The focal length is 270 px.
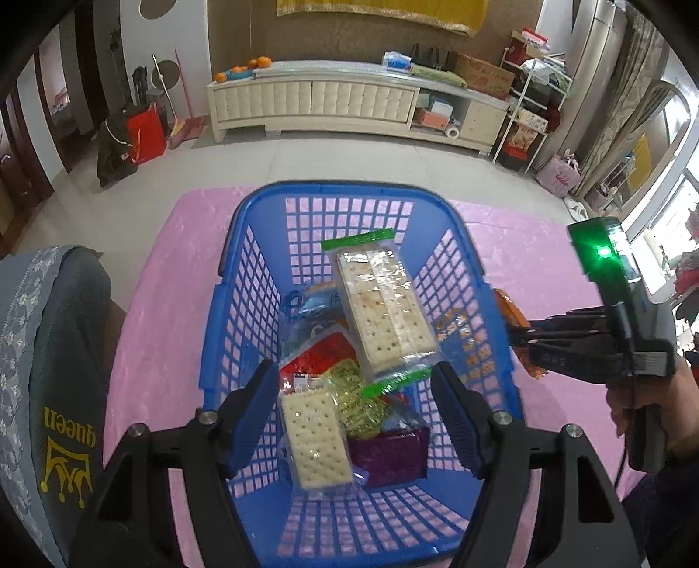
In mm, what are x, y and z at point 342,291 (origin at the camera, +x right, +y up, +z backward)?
(-8, 1, -205)

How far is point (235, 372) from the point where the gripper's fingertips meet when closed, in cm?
7.6

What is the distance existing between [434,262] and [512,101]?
1610mm

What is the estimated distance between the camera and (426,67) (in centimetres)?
100.2

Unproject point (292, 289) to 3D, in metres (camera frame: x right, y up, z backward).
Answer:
(-0.066, 0.003, -0.282)

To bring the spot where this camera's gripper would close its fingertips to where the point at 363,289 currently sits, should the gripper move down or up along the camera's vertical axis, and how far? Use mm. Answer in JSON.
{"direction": "up", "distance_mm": 37}

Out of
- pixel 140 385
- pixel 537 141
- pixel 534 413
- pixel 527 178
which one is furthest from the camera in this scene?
pixel 527 178

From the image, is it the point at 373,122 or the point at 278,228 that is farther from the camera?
the point at 373,122

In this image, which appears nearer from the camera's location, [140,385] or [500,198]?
[140,385]

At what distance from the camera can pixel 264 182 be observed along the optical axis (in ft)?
3.39

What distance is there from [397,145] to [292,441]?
1491mm

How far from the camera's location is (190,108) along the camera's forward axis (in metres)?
1.19

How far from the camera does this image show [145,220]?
0.88 metres

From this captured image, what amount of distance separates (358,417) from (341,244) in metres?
0.14

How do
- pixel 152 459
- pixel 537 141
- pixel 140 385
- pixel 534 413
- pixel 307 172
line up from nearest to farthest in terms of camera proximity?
pixel 152 459 < pixel 140 385 < pixel 534 413 < pixel 307 172 < pixel 537 141

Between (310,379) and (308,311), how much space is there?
0.187 ft

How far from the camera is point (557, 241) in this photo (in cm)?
40.2

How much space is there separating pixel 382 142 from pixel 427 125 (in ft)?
0.93

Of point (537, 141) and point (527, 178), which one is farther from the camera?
point (527, 178)

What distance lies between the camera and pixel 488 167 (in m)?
1.35

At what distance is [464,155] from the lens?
1362mm

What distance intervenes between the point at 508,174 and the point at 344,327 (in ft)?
5.57

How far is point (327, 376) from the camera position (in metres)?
0.20

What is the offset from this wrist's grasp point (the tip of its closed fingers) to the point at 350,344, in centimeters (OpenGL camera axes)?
(-0.2, -0.5, -6.9)

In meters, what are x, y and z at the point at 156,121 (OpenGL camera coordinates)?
(-1.127, 0.977, -0.971)

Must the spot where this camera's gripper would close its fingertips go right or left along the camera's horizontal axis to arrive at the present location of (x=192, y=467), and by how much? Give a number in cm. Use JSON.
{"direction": "left", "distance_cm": 4.3}

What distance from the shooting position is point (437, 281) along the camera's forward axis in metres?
0.22
